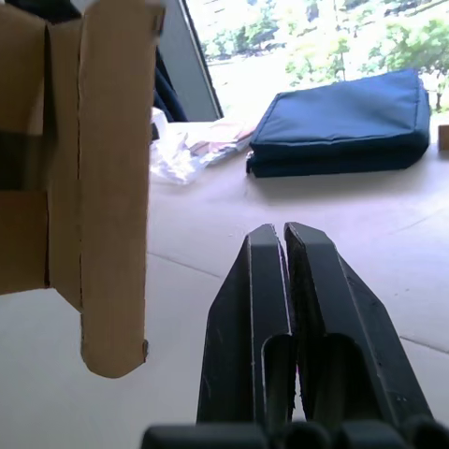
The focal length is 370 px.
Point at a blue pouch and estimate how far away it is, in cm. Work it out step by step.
Position in the image: (343, 126)
Endpoints: (255, 129), (429, 117)
Span in the image = √((429 − 255)² + (129 − 117)²) = 174 px
Actual span ≈ 21.0 cm
Depth = focal length × actual span ÷ span in the image = 370 × 21.0 ÷ 174 = 44.7 cm
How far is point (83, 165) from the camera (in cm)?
7.8
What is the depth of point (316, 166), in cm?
46.9
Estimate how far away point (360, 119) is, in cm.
44.9
